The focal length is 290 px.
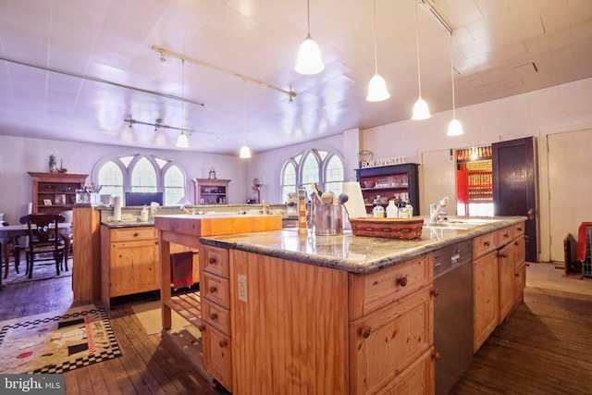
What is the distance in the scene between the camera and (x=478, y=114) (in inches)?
216

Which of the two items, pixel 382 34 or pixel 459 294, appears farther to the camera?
pixel 382 34

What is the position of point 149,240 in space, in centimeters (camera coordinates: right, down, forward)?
(-170, 50, 336)

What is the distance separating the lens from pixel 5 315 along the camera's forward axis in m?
3.02

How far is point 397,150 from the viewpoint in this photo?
22.1ft

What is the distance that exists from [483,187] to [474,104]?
2494 millimetres

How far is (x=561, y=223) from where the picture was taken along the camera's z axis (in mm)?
4766

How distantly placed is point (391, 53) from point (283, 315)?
3.47 meters

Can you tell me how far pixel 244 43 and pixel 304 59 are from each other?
1.75 metres

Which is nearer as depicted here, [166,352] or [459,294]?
[459,294]

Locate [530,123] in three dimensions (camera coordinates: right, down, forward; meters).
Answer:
(4.02, -1.27, 4.96)

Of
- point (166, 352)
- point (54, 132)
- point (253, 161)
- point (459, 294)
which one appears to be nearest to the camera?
point (459, 294)

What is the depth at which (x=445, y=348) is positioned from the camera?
4.94 feet

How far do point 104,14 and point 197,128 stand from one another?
442 cm

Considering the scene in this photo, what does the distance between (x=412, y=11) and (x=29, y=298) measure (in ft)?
17.9

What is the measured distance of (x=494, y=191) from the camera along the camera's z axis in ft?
17.2

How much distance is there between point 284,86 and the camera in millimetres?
4551

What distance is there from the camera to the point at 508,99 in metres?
5.16

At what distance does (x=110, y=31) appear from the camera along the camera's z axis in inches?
117

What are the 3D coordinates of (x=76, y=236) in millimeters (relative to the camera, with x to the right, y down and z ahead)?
(-2604, 461, 3430)

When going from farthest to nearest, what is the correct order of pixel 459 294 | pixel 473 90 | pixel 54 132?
pixel 54 132 → pixel 473 90 → pixel 459 294

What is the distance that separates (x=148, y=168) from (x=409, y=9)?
346 inches

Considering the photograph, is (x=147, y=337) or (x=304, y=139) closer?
(x=147, y=337)
